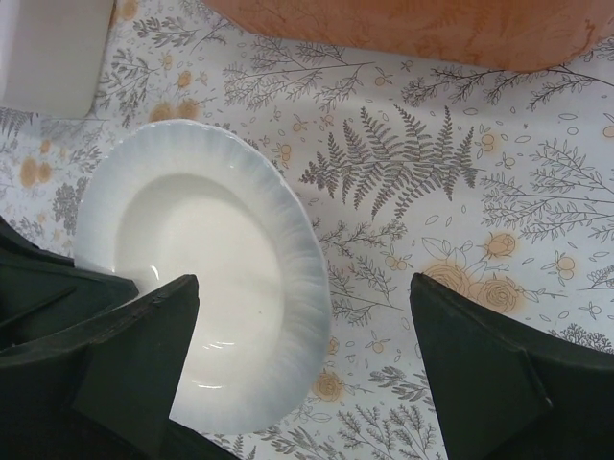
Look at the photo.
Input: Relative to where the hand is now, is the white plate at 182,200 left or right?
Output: Left
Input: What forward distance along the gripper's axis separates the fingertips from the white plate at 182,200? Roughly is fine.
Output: 3 inches
